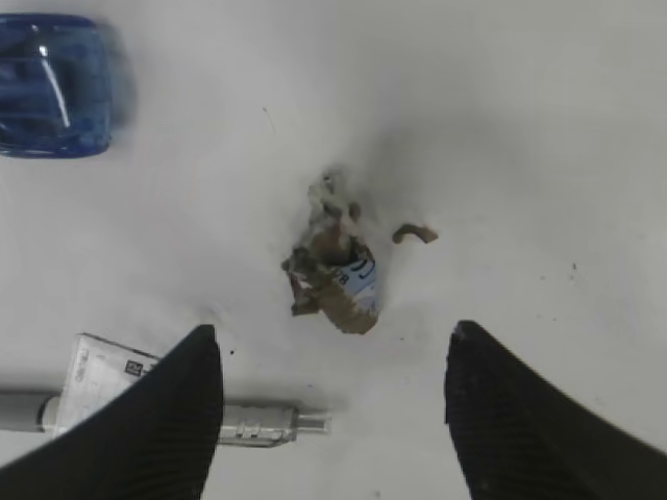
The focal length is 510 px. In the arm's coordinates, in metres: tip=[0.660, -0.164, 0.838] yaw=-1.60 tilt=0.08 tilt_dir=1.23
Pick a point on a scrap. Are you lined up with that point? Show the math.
Scrap: at (336, 273)
Spot straight below the gripper: (334, 299)
Gap right in the image: about 0.001 m
Gap up in the image: about 0.007 m
Image right, in the arm's axes = (cos(yaw), sin(yaw)) = (cos(-1.60), sin(-1.60)) = (-0.029, -1.000)
Image up, in the arm's axes = (-sin(yaw), cos(yaw)) = (1.000, -0.029)
Move = gap right * image right + gap up * image up = 0.001 * (-0.029, -1.000) + 0.007 * (1.000, -0.029) = (0.007, -0.001) m
Goal = tip + move = (0.660, -0.164) + (0.007, -0.001) = (0.667, -0.165) m
Length of the move = sqrt(0.007^2 + (-0.001)^2) = 0.007 m
Lined up (within 0.02 m)? 0.007 < 0.02, so yes
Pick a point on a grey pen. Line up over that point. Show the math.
Grey pen: at (262, 425)
Spot straight below the gripper: (334, 299)
Gap right in the image: about -0.024 m
Gap up in the image: about -0.055 m
Image right, in the arm's axes = (cos(yaw), sin(yaw)) = (cos(-1.60), sin(-1.60)) = (-0.029, -1.000)
Image up, in the arm's axes = (-sin(yaw), cos(yaw)) = (1.000, -0.029)
Move = gap right * image right + gap up * image up = -0.024 * (-0.029, -1.000) + (-0.055) * (1.000, -0.029) = (-0.054, 0.026) m
Goal = tip + move = (0.660, -0.164) + (-0.054, 0.026) = (0.606, -0.138) m
Length of the move = sqrt((-0.054)^2 + 0.026^2) = 0.060 m
Lined up to begin with (within 0.02 m)? 0.060 >= 0.02, so no
